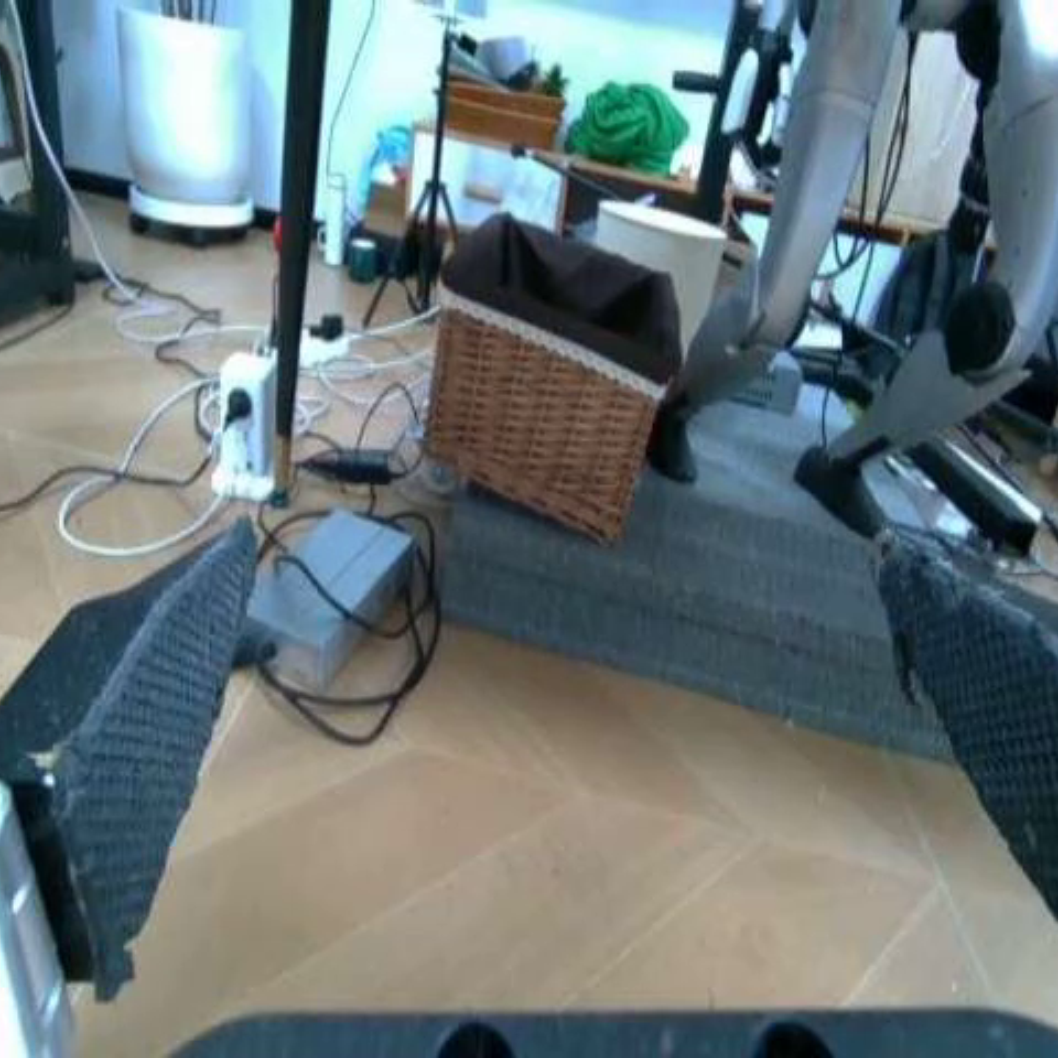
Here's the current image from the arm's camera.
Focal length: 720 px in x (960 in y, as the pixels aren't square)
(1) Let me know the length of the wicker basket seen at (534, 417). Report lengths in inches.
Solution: 11.5 in
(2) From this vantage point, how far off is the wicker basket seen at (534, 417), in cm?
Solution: 94.7 cm
